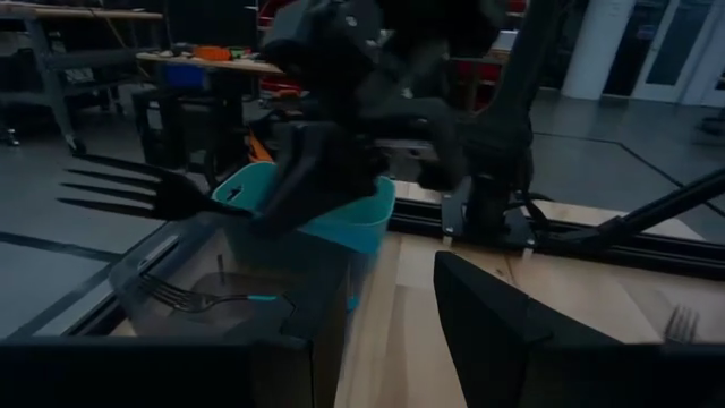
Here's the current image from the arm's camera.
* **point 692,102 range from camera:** 527.2 cm
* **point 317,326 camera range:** 6.3 cm
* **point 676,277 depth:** 47.4 cm
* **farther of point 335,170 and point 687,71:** Point 687,71
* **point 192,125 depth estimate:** 251.8 cm
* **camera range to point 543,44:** 42.7 cm
